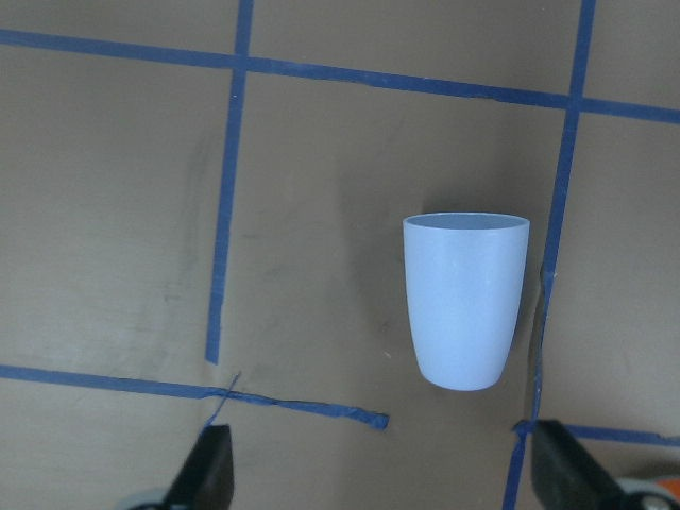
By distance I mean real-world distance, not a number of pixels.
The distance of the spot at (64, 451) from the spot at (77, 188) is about 19.7 cm.
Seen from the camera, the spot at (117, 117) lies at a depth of 34.7 cm.
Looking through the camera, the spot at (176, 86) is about 34.5 cm away.
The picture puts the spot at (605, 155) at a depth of 35.5 cm.
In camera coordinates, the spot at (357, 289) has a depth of 36.3 cm.
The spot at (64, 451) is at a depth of 37.1 cm.
